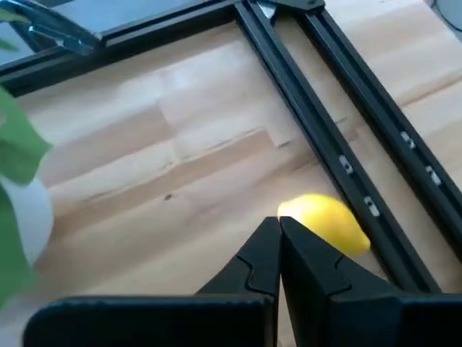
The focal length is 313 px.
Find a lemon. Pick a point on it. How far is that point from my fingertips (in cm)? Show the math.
Where the fingertips would meet: pixel (283, 227), depth: about 10.9 cm
Lemon: pixel (324, 222), depth: about 20.4 cm
Ahead = object depth - fingertip depth = 20.4 - 10.9 = 9.5 cm
Right of the fingertips: about 3.6 cm
Down from the fingertips: about 1.3 cm
Straight-line distance = sqrt(ahead^2 + right^2 + down^2) = sqrt(9.5^2 + 3.6^2 + 1.3^2) = 10.2 cm
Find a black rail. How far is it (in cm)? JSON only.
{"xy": [353, 167], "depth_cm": 23.1}
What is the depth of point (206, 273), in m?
0.224
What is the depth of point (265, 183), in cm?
24.7
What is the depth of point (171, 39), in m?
0.291
